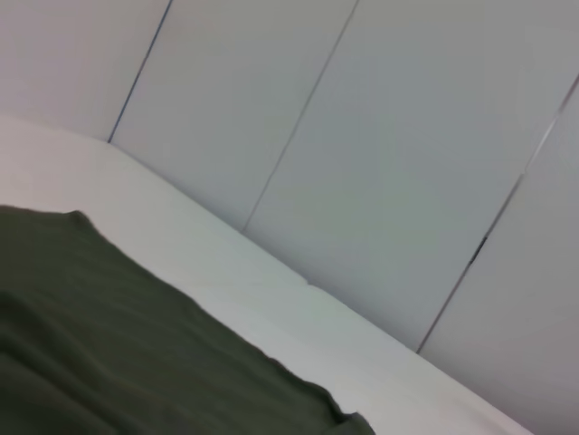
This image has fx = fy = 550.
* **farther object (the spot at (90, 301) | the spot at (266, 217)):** the spot at (266, 217)
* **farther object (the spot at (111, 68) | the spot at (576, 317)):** the spot at (111, 68)
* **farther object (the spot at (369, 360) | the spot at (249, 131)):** the spot at (249, 131)
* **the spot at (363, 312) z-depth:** 0.916 meters
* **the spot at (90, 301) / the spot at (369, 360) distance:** 0.373 meters
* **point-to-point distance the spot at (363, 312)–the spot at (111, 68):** 0.687 meters
